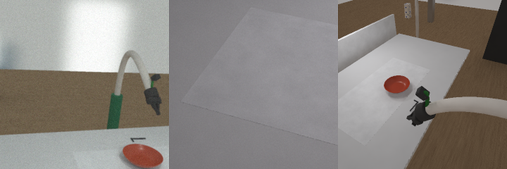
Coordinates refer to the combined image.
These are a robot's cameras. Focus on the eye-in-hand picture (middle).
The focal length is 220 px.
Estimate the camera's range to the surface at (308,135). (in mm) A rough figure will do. 314 mm
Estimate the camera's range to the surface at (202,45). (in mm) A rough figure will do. 464 mm
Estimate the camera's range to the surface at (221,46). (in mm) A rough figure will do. 465 mm
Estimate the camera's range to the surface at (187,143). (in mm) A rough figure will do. 302 mm
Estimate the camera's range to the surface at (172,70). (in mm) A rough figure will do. 407 mm
